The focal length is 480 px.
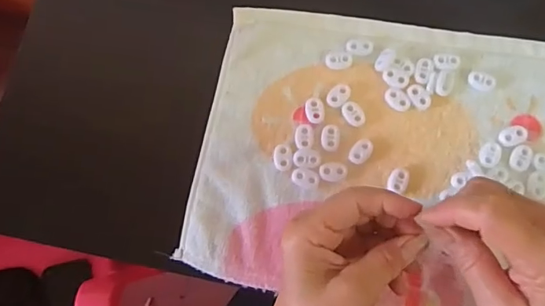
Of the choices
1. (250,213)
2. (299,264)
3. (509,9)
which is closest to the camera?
(299,264)

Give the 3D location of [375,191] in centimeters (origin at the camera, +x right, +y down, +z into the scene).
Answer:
(6.3, 2.4, 29.3)

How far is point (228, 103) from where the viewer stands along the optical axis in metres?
0.405

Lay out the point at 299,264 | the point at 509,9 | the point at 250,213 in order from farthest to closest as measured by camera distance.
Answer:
the point at 509,9
the point at 250,213
the point at 299,264

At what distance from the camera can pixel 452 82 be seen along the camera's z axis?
39.5cm

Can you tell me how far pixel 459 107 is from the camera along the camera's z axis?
15.54 inches

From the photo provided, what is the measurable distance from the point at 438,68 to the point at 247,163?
175 millimetres

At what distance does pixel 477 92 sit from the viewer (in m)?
0.395

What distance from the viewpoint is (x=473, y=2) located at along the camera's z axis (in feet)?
1.595

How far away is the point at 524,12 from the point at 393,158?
22.4 centimetres

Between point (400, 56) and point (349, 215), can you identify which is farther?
point (400, 56)

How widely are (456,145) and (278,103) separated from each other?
149 millimetres

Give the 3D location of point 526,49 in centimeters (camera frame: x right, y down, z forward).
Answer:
(21.4, -8.7, 40.5)

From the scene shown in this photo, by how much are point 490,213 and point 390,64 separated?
0.181 metres

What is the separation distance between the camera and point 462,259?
0.937 ft

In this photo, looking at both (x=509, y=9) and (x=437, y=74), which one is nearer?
(x=437, y=74)

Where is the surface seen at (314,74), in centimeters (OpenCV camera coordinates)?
(3.6, -6.6, 40.7)

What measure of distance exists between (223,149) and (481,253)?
0.681 feet

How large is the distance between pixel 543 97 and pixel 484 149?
69 millimetres

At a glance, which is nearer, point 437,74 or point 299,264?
point 299,264

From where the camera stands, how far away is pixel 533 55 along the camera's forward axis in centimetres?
40.3

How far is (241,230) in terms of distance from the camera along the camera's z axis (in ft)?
1.243

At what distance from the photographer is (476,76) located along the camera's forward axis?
0.394 m
